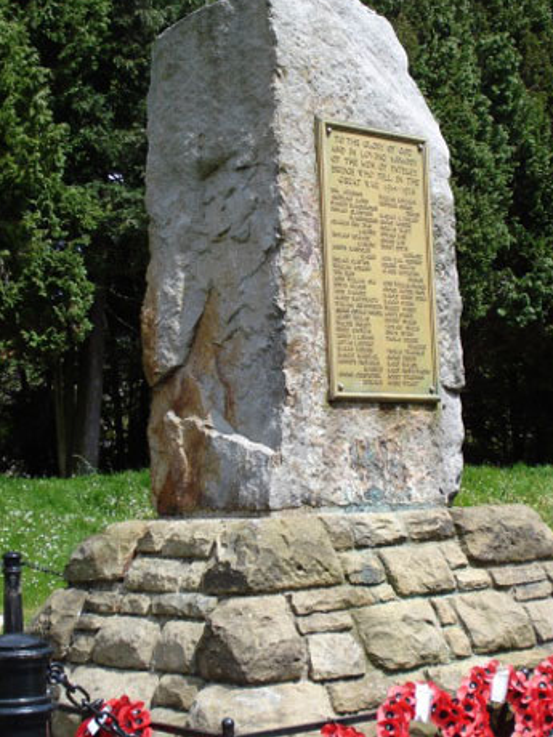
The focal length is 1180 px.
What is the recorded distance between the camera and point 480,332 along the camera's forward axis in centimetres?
2373

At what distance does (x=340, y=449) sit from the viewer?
6.08 meters

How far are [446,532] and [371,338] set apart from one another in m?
1.12

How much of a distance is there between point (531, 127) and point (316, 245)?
19.3 m

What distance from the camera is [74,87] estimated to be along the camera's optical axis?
22262 mm

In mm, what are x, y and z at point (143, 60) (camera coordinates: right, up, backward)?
(-2616, 6076, -23184)

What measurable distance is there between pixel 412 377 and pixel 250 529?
4.71 ft

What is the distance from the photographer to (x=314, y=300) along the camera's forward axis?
6.05 metres

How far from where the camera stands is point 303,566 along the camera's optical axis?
5515mm

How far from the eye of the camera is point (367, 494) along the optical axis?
6.18 m

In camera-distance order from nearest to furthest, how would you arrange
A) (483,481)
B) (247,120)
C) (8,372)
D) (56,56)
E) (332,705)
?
(332,705) → (247,120) → (483,481) → (56,56) → (8,372)

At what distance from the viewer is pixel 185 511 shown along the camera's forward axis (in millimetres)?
6379

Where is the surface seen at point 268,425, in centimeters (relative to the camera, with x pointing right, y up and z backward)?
(-4, -29, -593)

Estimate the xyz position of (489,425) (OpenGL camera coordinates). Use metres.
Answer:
(5.81, -1.55, -31.89)

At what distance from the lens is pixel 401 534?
609 cm

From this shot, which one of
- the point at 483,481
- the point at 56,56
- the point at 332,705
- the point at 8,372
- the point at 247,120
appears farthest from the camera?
the point at 8,372

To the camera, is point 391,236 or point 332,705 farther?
point 391,236

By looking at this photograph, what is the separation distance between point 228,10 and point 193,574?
3.01 metres

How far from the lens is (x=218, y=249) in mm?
6361

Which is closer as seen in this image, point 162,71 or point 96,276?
point 162,71

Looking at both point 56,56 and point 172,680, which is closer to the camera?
point 172,680

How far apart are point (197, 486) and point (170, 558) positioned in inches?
17.8

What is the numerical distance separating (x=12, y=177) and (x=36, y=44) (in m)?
4.91
